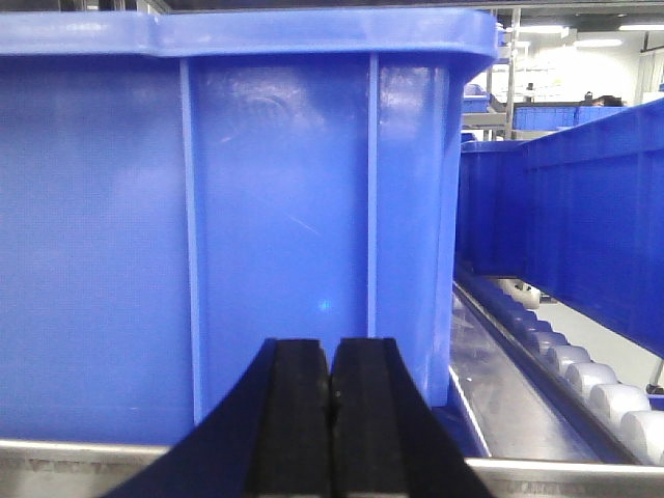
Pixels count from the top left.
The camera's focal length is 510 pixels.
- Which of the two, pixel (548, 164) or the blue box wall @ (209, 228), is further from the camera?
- Depth comparison of pixel (548, 164) and the blue box wall @ (209, 228): the farther is pixel (548, 164).
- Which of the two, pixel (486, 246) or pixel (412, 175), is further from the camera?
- Depth comparison of pixel (486, 246) and pixel (412, 175): the farther is pixel (486, 246).
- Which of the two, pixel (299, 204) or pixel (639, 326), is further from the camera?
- Depth comparison of pixel (299, 204) and pixel (639, 326): the farther is pixel (639, 326).
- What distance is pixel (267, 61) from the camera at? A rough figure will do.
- The range from the camera to pixel (267, 61) is 180 millimetres.
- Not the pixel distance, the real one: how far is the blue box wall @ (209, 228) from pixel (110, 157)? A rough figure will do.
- The estimated distance from pixel (110, 157) to the blue box wall @ (209, 228) is 45 millimetres.
